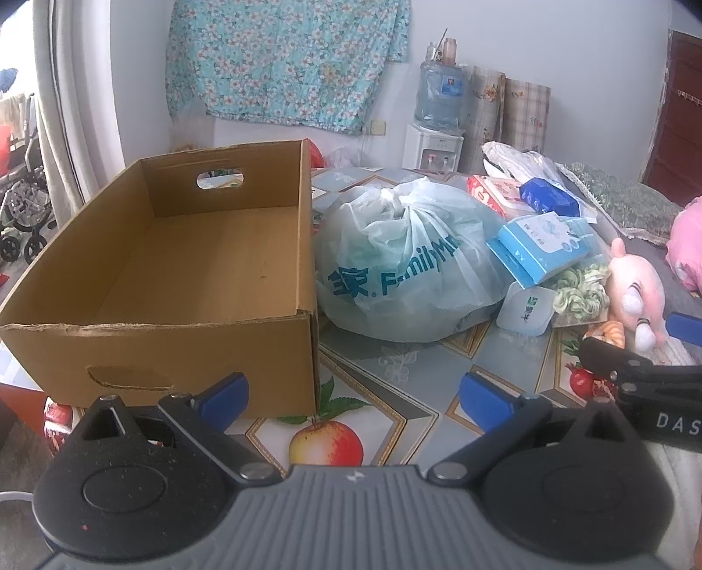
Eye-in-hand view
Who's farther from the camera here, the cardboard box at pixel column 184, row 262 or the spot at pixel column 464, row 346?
The cardboard box at pixel column 184, row 262.
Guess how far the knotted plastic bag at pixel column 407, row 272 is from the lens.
11.3 in.
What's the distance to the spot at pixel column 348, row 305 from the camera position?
12.1 in.
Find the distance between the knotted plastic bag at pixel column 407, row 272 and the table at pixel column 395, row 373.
3.7 in.
